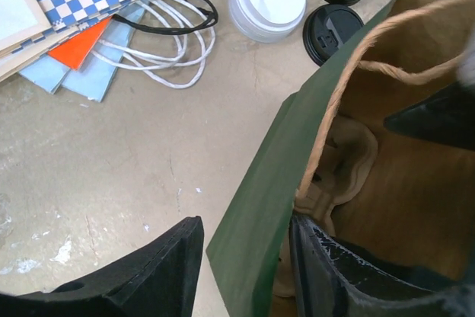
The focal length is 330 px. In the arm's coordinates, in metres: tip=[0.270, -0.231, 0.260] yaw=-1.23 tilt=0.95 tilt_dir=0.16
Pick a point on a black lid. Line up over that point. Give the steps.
Black lid: pixel (332, 23)
Spot straight below the gripper: (206, 207)
Offset right in the picture ≈ 0.154 m
Offset up in the picture ≈ 0.238 m
Picture right, in the arm's axes = (cos(yaw), sin(yaw)) = (cos(-1.23), sin(-1.23)) = (0.334, -0.942)
Picture up, in the arm's axes = (-sin(yaw), cos(yaw)) = (0.942, 0.334)
Move = offset right · picture right + offset up · picture up = 0.154 · (0.334, -0.942) + 0.238 · (0.942, 0.334) = (0.276, -0.066) m
Target = tip + move = (0.270, -0.231) + (0.276, -0.066) = (0.546, -0.297) m
Distance to move = √(0.276² + (-0.066)²) = 0.284 m
Lined up before moving (within 0.02 m)? 0.284 ≥ 0.02, so no
